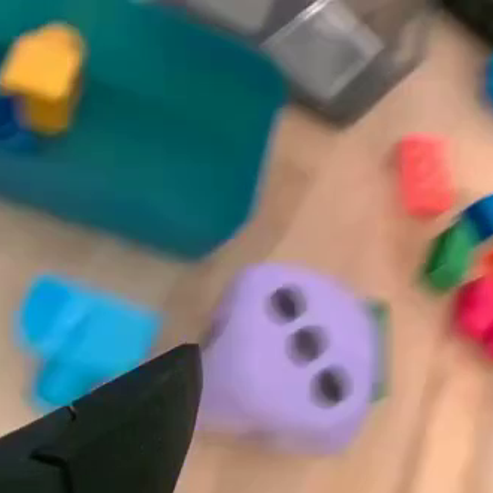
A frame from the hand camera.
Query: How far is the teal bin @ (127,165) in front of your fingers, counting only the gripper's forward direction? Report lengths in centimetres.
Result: 21.4 cm
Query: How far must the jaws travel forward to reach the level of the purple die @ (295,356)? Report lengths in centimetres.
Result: 10.0 cm
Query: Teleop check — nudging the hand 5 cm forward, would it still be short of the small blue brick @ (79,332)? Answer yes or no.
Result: Yes
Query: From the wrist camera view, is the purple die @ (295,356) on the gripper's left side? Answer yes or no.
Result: Yes
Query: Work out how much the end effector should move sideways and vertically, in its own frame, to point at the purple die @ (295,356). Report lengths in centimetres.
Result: 1.7 cm to the left, 5.7 cm down
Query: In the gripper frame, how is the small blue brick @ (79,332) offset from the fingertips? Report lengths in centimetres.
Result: 12.2 cm to the left, 5.1 cm down, 11.2 cm forward
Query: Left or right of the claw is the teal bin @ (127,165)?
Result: Left
